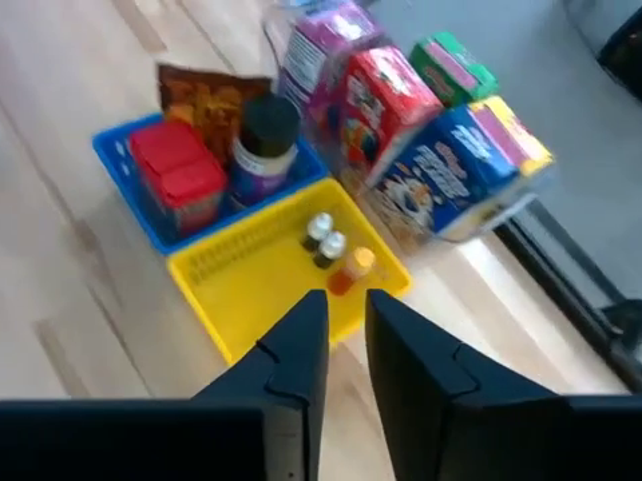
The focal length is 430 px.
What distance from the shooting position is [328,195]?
14.35 inches

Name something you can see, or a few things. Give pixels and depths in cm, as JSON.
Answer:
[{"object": "red packet", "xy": [178, 166], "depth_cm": 29.8}, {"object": "dark jar", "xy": [266, 131], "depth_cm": 29.6}]

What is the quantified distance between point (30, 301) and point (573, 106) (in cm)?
243.0

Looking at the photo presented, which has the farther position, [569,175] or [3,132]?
[569,175]

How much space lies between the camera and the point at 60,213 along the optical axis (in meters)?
0.347

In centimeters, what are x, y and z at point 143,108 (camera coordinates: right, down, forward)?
(-16.9, -12.6, 41.2)

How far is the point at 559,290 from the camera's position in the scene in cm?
43.8

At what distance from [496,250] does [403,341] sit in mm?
411

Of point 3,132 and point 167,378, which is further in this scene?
point 3,132

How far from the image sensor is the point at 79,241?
0.341 meters

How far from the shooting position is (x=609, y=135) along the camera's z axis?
2109 millimetres

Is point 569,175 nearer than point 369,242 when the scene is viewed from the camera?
No

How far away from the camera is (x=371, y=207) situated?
42.6cm

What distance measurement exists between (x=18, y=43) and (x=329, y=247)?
0.356 meters

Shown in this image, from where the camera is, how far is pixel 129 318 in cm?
32.6

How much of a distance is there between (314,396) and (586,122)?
2.484 m

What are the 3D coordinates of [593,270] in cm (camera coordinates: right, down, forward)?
(105.5, 11.7, 169.7)

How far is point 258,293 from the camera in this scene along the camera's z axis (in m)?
0.360
